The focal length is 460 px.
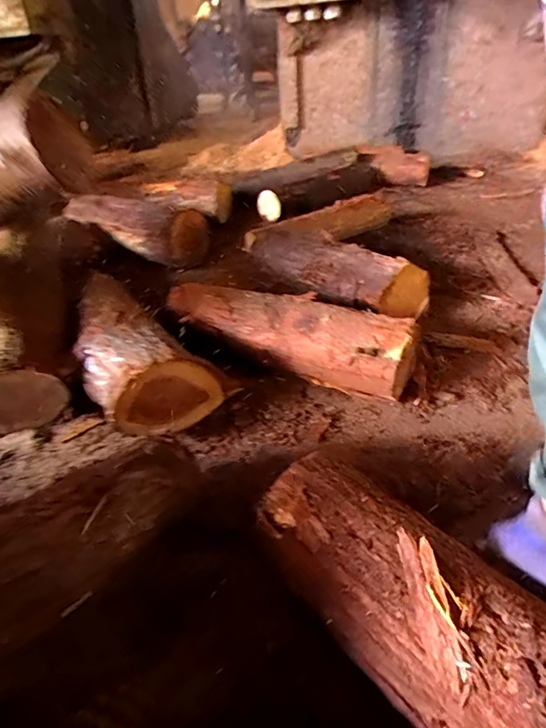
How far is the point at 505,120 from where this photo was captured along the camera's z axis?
1.990 meters

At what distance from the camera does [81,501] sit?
451 millimetres

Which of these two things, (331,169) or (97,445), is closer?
(97,445)

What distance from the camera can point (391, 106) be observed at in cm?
203.5

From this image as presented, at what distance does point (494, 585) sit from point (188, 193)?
1.497 meters

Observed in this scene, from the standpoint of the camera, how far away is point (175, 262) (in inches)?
53.84

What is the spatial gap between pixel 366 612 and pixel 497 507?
30.7cm

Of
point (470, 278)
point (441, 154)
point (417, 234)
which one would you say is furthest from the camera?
point (441, 154)

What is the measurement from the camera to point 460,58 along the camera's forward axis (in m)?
1.939

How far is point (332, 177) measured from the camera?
1.692 metres

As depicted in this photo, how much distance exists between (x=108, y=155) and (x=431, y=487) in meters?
2.606

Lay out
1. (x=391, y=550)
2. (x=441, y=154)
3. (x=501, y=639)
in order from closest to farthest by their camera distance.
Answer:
(x=501, y=639) → (x=391, y=550) → (x=441, y=154)

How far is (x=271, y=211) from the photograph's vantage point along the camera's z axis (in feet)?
5.206

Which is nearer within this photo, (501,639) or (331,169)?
(501,639)

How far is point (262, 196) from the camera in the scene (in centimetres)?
160.0

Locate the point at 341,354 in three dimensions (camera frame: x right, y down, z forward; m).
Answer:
(0.116, -0.016, 0.769)

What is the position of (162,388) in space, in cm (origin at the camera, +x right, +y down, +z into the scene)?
(-17.1, 3.9, 70.9)

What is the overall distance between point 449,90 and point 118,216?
1.592 metres

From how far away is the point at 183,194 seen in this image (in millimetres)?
1565

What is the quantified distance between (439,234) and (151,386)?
3.661 feet

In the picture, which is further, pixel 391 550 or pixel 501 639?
pixel 391 550

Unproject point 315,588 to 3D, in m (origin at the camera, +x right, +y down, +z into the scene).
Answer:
(0.042, 0.224, 0.456)

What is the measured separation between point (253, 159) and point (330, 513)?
2.332 meters
